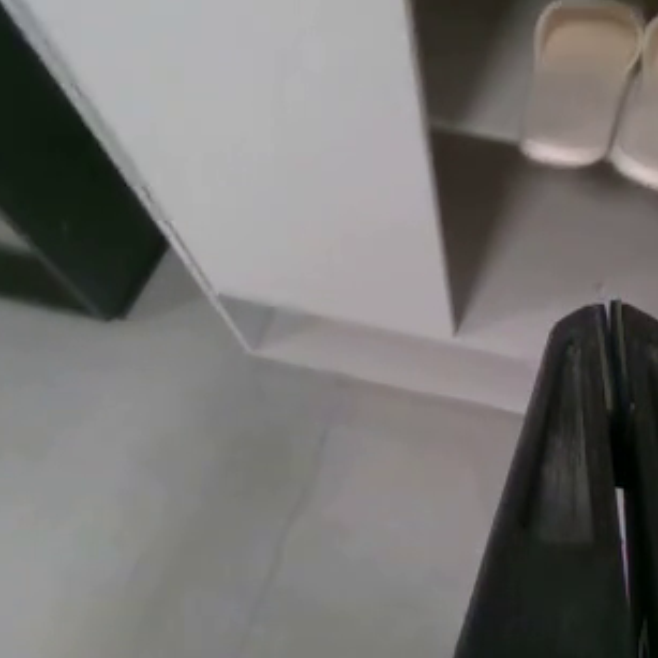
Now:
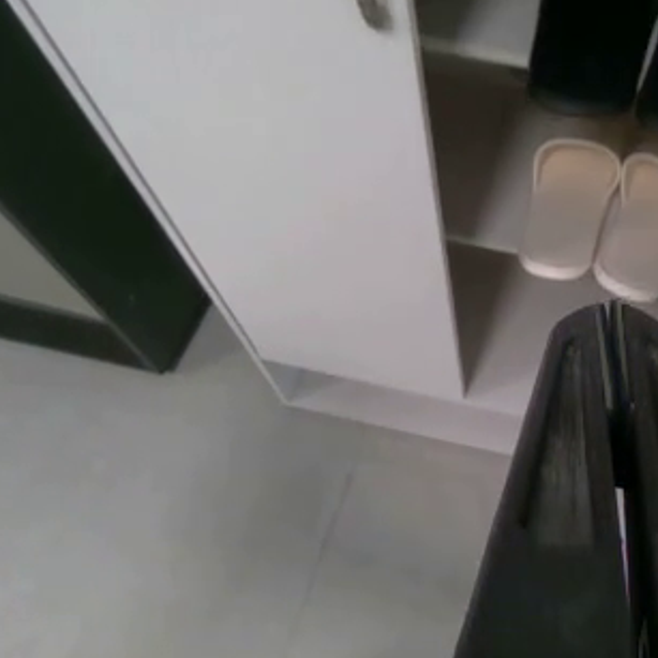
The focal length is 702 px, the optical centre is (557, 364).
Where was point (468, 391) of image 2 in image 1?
[459, 327]
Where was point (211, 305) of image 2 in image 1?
[169, 249]
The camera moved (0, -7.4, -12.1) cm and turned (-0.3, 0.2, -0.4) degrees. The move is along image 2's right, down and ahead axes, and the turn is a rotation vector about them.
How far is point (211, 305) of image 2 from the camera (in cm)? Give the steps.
In image 1: (169, 249)
Lens distortion: small
With the camera's turn undone = (169, 249) rotated by (0.3, -0.2, 0.4) degrees = (166, 242)
Disparity in y = 242 - 305 = -63 px
Pixels from centre = 242 - 364 = -122 px
Depth = (focal length · move down - pixels from centre · move ahead) / disparity = (702 · (-7.4) - (-122) · (-12.1)) / (-63) = (-5194.8 - 1476.2) / (-63) = -6671 / (-63) = 105.9 cm
